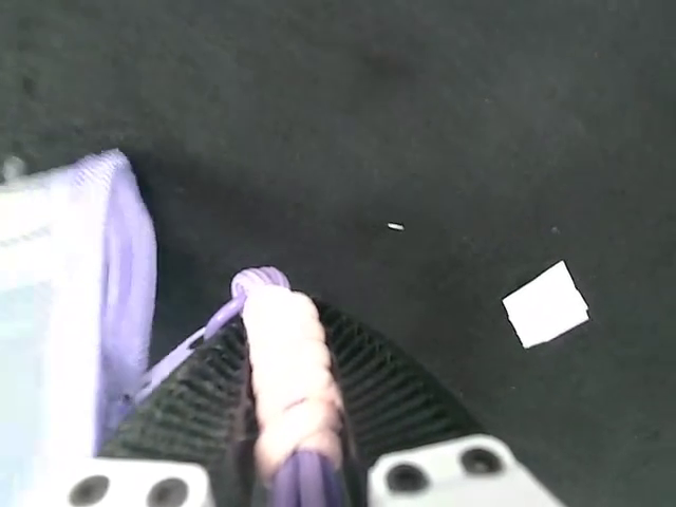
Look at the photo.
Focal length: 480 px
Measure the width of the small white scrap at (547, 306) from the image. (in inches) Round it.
about 1 in

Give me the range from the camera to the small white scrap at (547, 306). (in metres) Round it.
about 0.16 m

